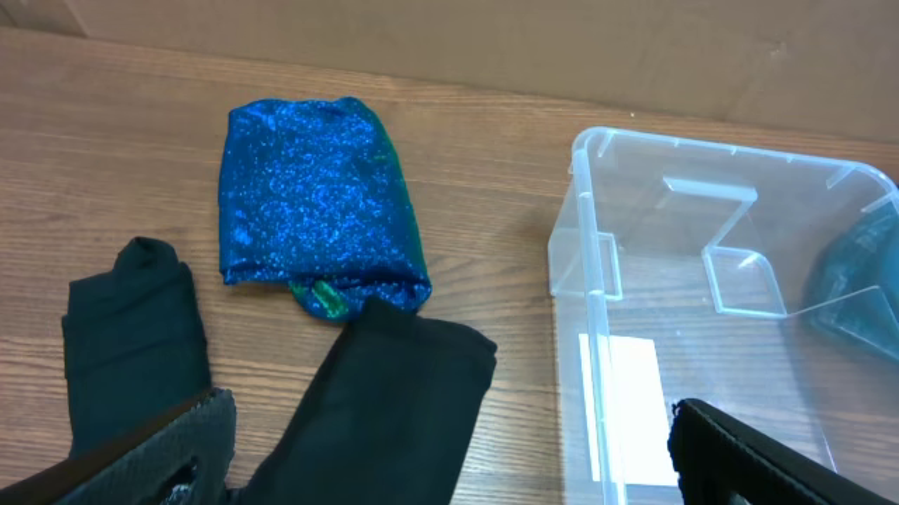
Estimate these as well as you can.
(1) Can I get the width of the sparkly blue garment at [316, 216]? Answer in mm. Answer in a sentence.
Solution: I'd estimate 166 mm.
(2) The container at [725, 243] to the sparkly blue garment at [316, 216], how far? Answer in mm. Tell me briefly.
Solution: Estimated: 410 mm.
